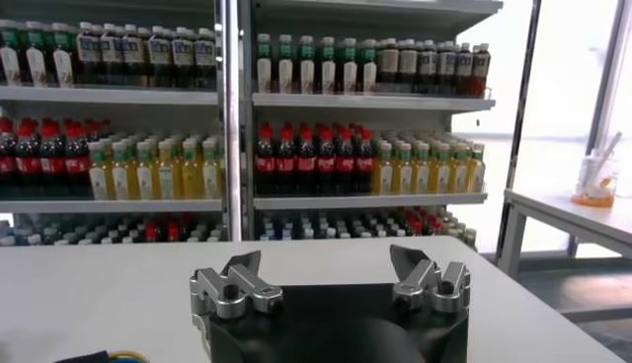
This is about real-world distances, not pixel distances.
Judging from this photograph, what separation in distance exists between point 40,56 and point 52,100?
131 millimetres

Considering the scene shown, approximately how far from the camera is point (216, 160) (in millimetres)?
1129

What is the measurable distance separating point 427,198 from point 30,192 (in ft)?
4.448

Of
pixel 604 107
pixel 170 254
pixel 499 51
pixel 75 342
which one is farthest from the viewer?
pixel 604 107

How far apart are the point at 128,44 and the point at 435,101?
1.037 meters

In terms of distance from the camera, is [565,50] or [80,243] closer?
[80,243]

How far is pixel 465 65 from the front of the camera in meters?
1.179

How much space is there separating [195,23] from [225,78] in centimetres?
51.1

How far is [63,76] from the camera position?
3.355ft

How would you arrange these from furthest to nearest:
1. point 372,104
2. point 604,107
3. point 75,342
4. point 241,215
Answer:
1. point 604,107
2. point 372,104
3. point 241,215
4. point 75,342

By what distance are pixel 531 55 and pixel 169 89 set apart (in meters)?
1.201

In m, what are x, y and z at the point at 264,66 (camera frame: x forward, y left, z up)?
(1.091, 0.186, 0.397)

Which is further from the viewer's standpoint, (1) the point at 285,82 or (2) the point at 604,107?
(2) the point at 604,107

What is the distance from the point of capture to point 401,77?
117.6cm

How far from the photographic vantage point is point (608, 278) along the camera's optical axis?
6.763 ft

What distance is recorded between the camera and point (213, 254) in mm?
558

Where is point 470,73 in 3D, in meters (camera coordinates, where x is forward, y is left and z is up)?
(1.191, -0.551, 0.409)

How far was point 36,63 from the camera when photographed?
1005 mm

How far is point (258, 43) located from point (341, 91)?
0.323 meters

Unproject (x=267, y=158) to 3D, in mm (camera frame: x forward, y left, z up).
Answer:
(1131, 182, 93)

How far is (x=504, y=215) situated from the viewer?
1.176 meters

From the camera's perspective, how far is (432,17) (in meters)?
1.256

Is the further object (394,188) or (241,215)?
(394,188)
